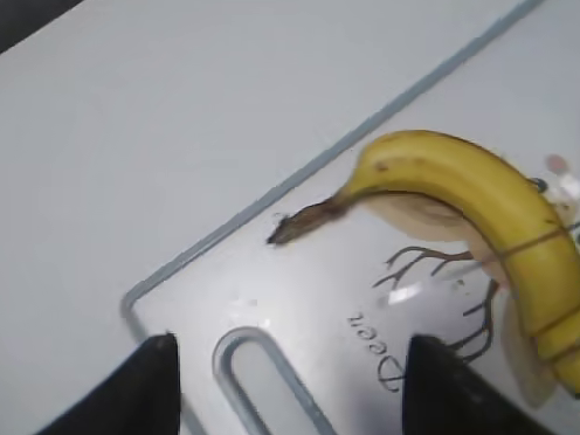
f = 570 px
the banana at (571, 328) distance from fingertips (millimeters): 202
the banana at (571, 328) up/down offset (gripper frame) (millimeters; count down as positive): 67
